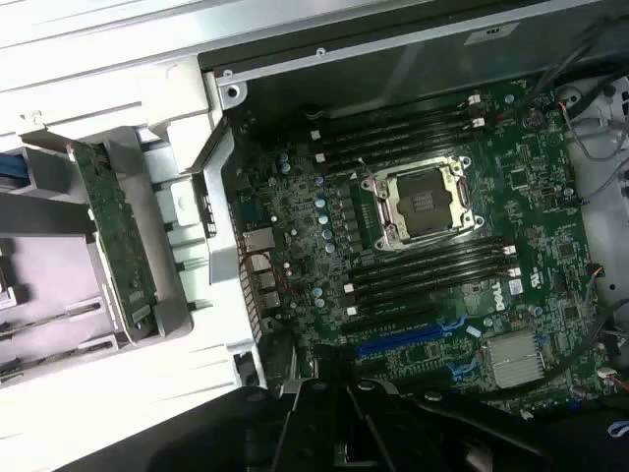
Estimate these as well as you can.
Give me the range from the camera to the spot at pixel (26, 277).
It's roughly 360 millimeters from the lens.
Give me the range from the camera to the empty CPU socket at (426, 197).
It's roughly 352 millimeters from the lens.
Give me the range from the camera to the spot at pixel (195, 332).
It's roughly 371 millimeters from the lens.
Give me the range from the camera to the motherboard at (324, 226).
It's roughly 354 millimeters from the lens.
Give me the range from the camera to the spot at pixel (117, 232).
It's roughly 309 millimeters from the lens.
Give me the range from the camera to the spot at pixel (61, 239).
It's roughly 360 millimeters from the lens.
